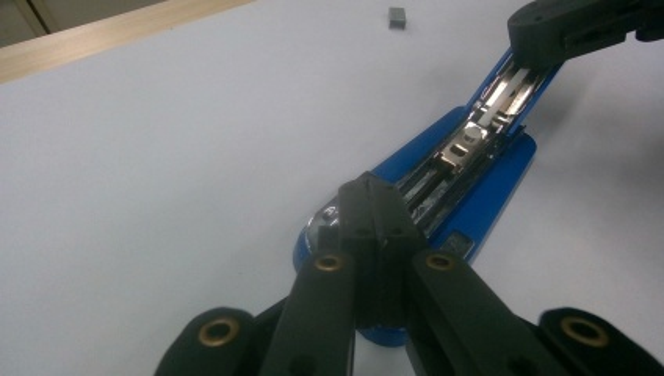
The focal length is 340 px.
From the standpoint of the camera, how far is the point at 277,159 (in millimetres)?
174

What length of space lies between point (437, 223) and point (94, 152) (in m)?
0.17

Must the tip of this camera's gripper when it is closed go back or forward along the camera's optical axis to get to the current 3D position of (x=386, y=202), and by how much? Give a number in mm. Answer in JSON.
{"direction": "back", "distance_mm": 21}

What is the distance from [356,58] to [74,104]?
0.18 m

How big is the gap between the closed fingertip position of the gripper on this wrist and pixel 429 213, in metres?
0.02

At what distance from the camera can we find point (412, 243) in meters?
0.08

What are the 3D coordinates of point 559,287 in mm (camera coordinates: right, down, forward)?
(91, 40, 135)

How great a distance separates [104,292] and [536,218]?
0.18m

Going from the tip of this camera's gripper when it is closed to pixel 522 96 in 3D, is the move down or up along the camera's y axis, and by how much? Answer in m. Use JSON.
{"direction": "up", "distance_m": 0.050}

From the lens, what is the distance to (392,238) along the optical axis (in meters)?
0.08

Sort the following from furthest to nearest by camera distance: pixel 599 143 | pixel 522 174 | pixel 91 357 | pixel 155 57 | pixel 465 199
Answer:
pixel 155 57, pixel 599 143, pixel 522 174, pixel 465 199, pixel 91 357

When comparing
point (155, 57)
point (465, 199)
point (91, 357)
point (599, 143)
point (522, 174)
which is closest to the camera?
point (91, 357)

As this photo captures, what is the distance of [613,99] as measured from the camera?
0.22 meters

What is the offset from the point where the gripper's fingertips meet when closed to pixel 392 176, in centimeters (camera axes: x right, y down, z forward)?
(1.7, -1.3, 3.5)

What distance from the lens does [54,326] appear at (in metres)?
0.12

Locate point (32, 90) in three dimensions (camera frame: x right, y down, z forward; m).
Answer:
(-0.180, -0.059, 0.202)

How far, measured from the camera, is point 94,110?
0.631 feet

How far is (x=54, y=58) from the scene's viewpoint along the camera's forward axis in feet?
0.86

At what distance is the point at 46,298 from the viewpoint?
12.4 centimetres

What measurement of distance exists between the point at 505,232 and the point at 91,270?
0.565ft

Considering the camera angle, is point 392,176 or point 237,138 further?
point 237,138

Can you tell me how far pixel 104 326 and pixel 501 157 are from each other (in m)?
0.18

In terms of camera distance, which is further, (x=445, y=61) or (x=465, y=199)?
(x=445, y=61)

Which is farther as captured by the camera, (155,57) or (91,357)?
(155,57)

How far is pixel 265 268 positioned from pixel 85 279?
68 mm

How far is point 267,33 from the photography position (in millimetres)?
258

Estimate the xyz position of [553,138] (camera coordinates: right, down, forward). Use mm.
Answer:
(126, -28, 193)
